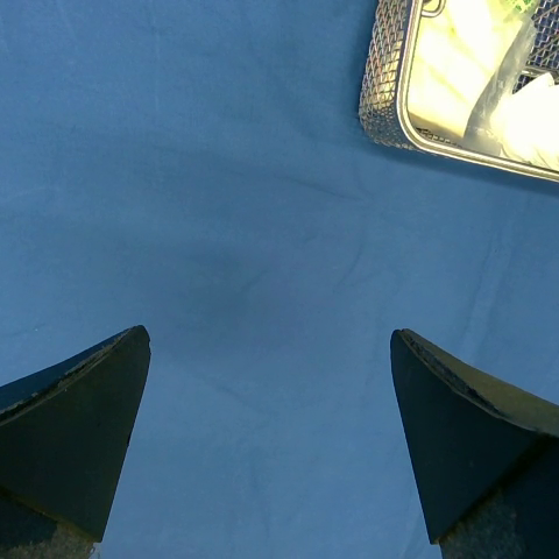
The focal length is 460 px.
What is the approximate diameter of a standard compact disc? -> A standard compact disc is about 12 centimetres in diameter.
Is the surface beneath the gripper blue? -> Yes, the surface is blue.
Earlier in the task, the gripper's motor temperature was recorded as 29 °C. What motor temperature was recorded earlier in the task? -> 29 °C.
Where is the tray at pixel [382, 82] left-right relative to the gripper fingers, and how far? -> Maybe 57 mm right.
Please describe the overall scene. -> Two dark gripper jaws reach in from the lower corners over a largely bare blue surface. A metal mesh basket is partly visible in the upper right corner, and it contains pale yellow and white items along with some clear plastic.
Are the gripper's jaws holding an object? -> No, there is nothing between the jaws.
